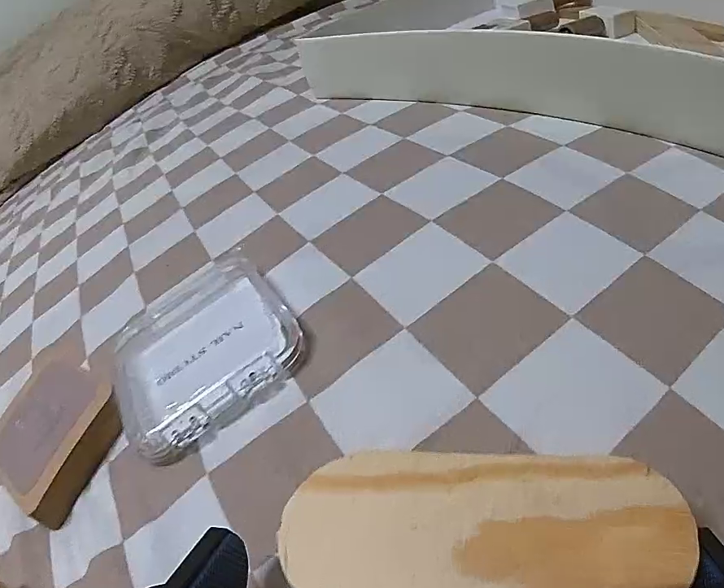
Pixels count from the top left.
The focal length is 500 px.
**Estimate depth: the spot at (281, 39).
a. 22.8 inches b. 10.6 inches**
a

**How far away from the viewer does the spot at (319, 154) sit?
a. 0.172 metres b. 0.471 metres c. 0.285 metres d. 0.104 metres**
c

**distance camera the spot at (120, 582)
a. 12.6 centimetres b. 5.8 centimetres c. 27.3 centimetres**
a

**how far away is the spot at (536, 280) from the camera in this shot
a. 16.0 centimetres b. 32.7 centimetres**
a

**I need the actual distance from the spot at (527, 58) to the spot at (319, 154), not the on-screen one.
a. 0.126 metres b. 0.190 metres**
a

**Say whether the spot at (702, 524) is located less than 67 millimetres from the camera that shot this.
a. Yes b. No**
b

